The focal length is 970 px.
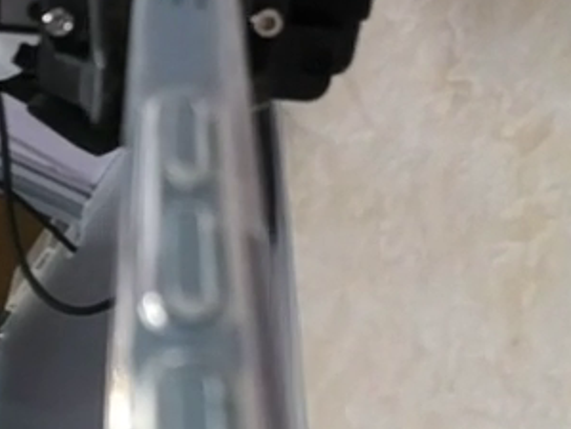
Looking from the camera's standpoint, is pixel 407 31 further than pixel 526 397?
Yes

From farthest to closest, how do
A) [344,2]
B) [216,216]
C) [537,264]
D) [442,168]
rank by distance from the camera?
[442,168]
[537,264]
[344,2]
[216,216]

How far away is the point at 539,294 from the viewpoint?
0.302 m

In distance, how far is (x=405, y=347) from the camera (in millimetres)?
352

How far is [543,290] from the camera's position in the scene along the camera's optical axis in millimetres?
301

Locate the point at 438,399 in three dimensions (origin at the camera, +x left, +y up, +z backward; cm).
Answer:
(-5.1, -6.2, -32.3)

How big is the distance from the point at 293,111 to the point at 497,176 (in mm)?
216

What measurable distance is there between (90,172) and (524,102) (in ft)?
1.883

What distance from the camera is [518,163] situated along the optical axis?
13.46 inches

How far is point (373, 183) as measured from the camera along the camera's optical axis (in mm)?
429

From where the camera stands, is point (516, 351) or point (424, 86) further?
point (424, 86)

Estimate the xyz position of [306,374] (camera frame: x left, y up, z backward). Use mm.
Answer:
(-9, -67, -405)

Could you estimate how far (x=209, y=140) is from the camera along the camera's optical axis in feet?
0.256

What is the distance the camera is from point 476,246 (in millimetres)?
342

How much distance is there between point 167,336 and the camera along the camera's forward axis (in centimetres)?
6.3

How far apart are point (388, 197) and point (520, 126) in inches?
3.05

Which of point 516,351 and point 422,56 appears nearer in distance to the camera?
point 516,351

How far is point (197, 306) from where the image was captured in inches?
2.57

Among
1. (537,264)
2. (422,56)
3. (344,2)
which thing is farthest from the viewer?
(422,56)

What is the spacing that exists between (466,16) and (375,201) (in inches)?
3.55

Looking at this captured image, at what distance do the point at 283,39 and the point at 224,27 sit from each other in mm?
138

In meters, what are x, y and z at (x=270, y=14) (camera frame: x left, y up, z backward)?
(0.003, 0.044, -0.214)

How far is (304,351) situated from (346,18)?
0.203 meters
